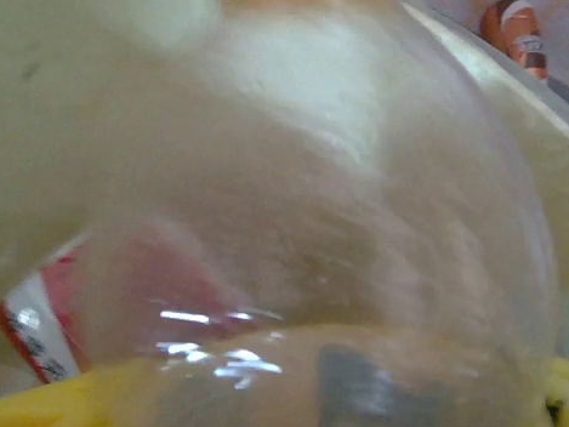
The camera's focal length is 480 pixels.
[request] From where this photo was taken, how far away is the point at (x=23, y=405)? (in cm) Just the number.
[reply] 7.8
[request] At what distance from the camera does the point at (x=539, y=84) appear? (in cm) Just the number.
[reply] 47.0
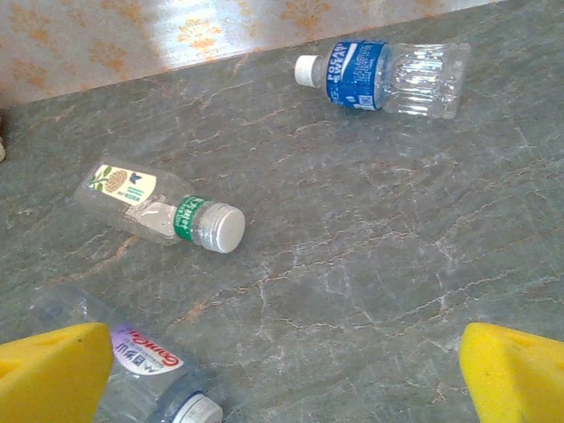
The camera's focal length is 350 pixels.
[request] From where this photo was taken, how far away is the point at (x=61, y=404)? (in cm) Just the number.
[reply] 7.5
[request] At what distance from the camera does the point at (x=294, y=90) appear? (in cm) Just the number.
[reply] 40.4
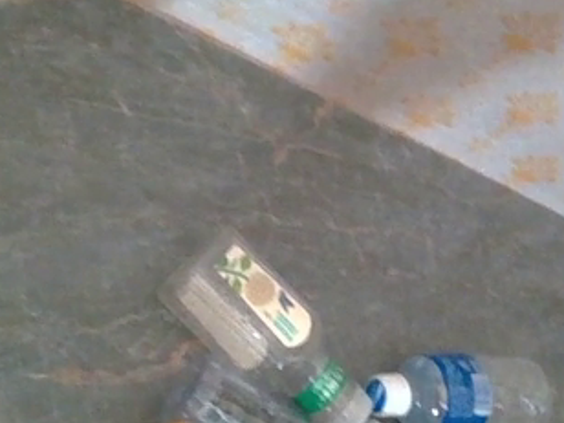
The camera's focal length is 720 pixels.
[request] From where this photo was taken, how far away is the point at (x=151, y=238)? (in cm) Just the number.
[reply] 51.0
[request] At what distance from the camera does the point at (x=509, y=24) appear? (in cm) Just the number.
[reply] 58.7
